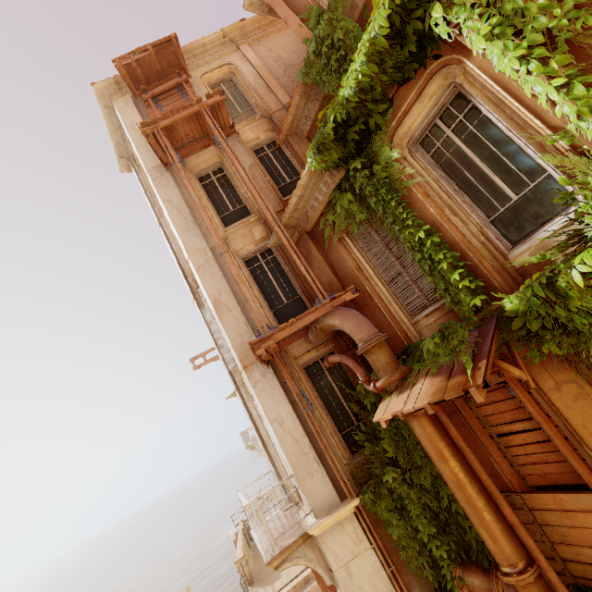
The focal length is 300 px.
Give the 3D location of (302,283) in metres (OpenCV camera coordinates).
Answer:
(0.18, -0.37, 8.84)

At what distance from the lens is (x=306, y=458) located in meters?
7.11

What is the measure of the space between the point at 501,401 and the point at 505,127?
4.48 meters

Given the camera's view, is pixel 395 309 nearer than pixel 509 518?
No

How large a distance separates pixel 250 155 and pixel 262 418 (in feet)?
28.7

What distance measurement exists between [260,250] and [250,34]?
9693mm

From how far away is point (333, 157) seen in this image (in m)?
6.09

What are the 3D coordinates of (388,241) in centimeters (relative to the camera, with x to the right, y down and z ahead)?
(202, -117, 642)

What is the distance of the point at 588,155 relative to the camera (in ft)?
11.5

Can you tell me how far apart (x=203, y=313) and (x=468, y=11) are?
32.4 feet

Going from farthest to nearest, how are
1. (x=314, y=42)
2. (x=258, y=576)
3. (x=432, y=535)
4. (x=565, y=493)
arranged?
(x=258, y=576) > (x=314, y=42) > (x=432, y=535) > (x=565, y=493)

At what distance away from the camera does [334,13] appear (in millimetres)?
7586

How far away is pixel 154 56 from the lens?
10320mm

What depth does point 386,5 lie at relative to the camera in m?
4.18

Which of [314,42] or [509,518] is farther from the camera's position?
[314,42]

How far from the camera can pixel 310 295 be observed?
343 inches

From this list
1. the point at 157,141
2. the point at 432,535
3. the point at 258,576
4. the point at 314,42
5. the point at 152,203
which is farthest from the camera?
the point at 258,576

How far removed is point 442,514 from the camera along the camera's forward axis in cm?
611

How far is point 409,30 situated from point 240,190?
22.5 ft

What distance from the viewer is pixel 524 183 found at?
447cm

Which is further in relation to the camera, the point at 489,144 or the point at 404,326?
the point at 404,326

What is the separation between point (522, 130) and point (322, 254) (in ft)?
14.5

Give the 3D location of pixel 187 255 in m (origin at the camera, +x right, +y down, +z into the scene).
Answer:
(-3.39, -1.25, 9.22)
